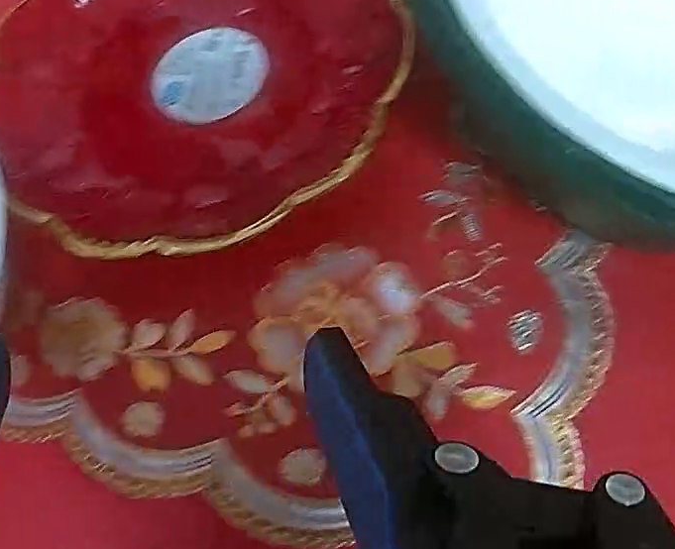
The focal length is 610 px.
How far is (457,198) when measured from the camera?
0.193 metres

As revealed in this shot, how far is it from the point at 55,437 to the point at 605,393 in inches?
6.75

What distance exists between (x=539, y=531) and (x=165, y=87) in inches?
7.75

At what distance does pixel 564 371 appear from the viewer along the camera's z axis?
6.85 inches

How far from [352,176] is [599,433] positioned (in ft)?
0.373

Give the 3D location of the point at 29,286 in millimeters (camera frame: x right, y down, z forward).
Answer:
(-107, 6, 196)

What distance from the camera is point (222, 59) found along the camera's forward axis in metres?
0.216

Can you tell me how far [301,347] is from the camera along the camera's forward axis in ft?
0.601

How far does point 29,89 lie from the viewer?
0.661 ft

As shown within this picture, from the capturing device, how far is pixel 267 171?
197 millimetres

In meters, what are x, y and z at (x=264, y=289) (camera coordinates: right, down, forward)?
(-0.023, 0.005, 0.190)

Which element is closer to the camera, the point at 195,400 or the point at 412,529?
the point at 412,529

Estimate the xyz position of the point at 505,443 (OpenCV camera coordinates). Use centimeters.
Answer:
(5.1, 4.9, 16.9)

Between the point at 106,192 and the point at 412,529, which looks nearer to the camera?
the point at 412,529

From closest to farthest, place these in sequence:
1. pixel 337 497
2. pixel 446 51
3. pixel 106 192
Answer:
pixel 446 51, pixel 337 497, pixel 106 192

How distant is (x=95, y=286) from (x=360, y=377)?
125mm

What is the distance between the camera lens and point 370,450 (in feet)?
0.288

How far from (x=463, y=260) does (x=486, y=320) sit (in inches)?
0.78

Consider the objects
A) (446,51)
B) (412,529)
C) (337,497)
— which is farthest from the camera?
(337,497)

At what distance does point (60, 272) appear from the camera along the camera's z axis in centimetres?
19.7

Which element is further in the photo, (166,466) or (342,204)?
(342,204)

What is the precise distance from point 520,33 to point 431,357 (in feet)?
0.316

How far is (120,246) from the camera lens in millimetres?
168
